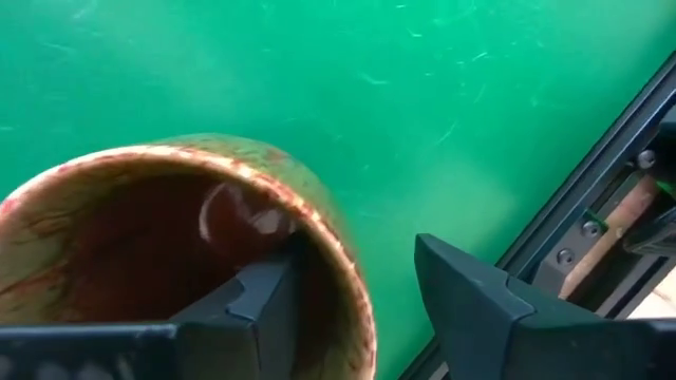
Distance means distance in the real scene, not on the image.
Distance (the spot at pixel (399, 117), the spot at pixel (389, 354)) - 14 cm
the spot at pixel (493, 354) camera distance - 7 cm
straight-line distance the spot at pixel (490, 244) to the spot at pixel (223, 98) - 17 cm
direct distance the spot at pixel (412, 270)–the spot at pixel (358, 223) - 4 cm
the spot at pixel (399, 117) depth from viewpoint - 18 cm
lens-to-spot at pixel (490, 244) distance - 20 cm
